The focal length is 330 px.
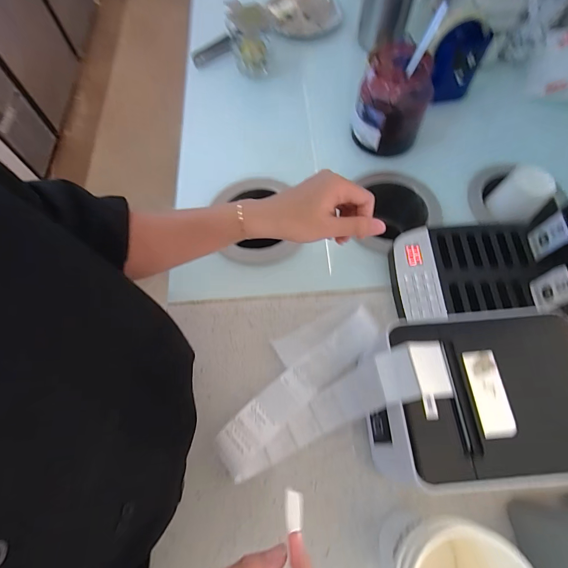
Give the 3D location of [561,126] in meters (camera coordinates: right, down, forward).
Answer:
(0.486, -0.275, 0.566)

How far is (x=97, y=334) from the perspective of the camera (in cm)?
30.4

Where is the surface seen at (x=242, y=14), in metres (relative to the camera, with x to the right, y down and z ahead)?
(-0.073, -0.480, 0.593)

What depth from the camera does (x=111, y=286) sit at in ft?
0.951

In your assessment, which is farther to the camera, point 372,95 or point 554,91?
point 554,91

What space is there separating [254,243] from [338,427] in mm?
260

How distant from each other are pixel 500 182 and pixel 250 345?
43.6 cm

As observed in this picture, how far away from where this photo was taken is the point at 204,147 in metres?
0.861

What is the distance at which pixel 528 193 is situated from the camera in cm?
46.2

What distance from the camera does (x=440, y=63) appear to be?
52.7 centimetres

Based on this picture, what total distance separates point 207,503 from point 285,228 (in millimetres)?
294

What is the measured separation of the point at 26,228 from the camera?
250 mm

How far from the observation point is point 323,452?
1.194 ft

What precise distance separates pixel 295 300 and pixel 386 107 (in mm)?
311

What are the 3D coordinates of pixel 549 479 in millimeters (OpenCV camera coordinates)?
(198, 146, 242)

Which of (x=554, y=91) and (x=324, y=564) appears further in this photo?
(x=554, y=91)

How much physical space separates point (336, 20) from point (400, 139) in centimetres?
33.7

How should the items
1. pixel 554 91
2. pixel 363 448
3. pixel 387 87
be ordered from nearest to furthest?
pixel 363 448
pixel 387 87
pixel 554 91

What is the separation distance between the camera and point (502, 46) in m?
0.588

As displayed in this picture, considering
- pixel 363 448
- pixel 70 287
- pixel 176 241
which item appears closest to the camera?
pixel 70 287

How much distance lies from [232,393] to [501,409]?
0.896 feet

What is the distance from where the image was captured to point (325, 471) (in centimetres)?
35.7

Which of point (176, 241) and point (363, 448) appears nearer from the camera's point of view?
point (176, 241)
